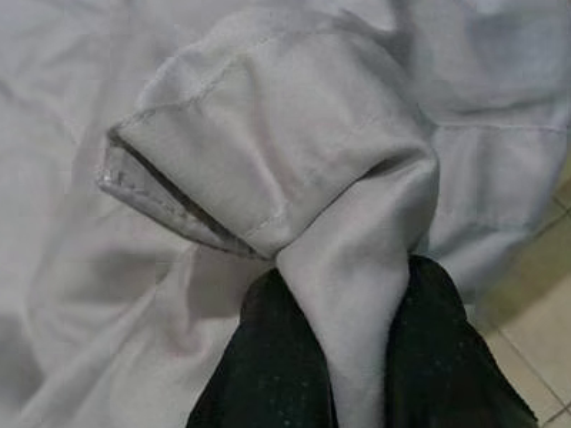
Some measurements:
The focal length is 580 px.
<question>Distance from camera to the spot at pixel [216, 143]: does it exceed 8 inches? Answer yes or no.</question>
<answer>No</answer>
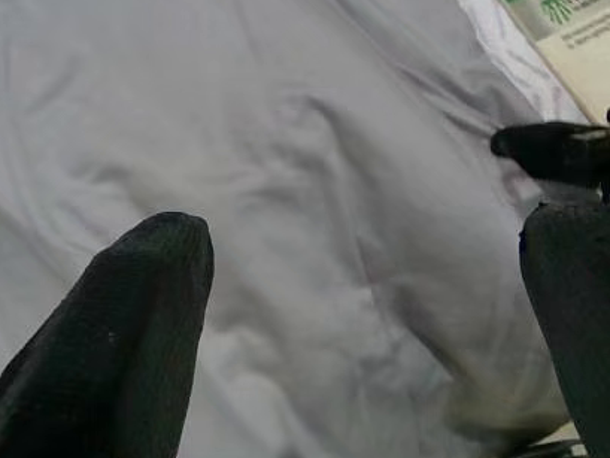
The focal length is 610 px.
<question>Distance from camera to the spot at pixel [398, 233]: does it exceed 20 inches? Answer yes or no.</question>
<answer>No</answer>
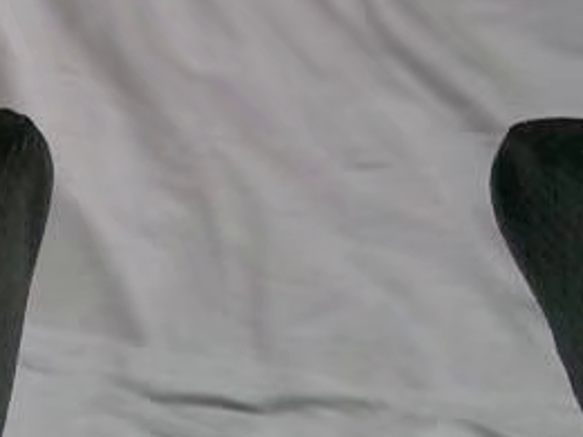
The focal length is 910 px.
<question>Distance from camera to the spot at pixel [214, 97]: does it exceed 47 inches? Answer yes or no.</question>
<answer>No</answer>
